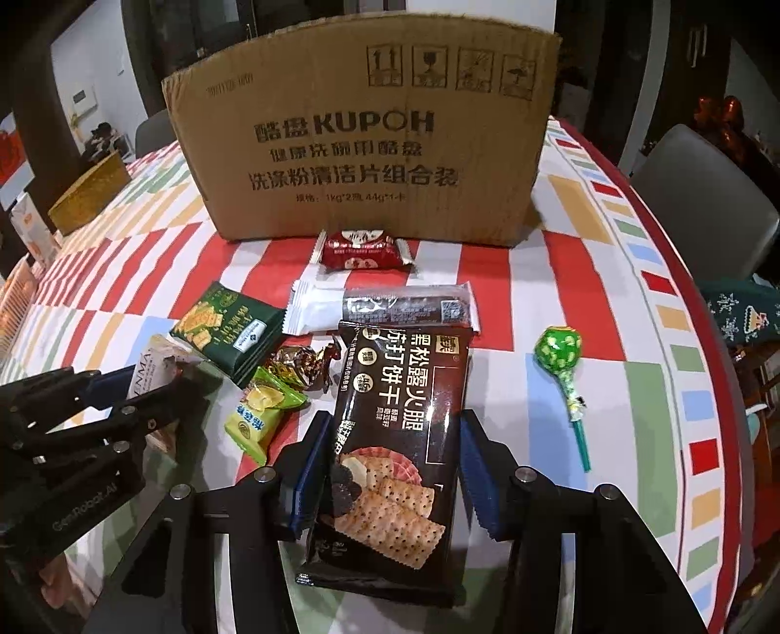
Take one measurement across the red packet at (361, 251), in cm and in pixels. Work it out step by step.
Real size ≈ 2.5 cm
Edges: (361, 229), (362, 268)
Size in the image = √((362 - 361)² + (268 - 229)²) = 39 px
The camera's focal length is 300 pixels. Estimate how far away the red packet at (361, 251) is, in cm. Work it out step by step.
Distance from the camera = focal length · real size / size in the image = 300 · 2.5 / 39 = 19.2 cm
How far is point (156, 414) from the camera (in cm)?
10.0
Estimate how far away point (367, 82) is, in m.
0.107
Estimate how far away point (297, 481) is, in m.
0.074
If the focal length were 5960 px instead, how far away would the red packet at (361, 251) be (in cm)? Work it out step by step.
Distance from the camera = focal length · real size / size in the image = 5960 · 2.5 / 39 = 382.1 cm
